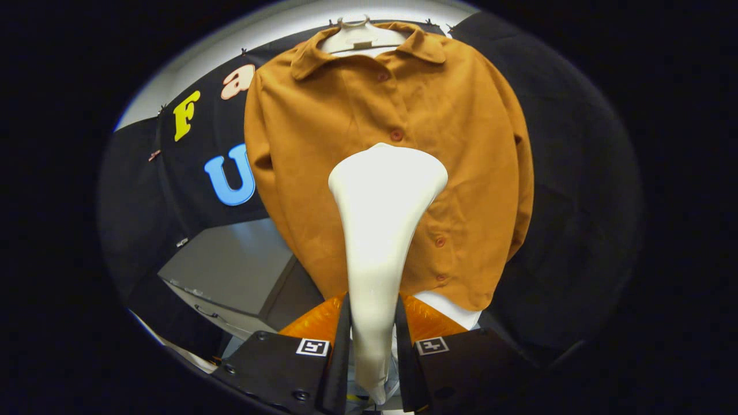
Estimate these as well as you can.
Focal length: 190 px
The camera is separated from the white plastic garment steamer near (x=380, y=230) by 12 cm.
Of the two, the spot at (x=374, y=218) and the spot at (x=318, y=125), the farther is the spot at (x=318, y=125).
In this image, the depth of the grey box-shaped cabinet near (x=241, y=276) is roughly 25 cm.
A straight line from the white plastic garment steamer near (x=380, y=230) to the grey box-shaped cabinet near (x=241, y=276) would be 28 cm long.
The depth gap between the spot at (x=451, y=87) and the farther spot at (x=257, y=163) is 5 cm.
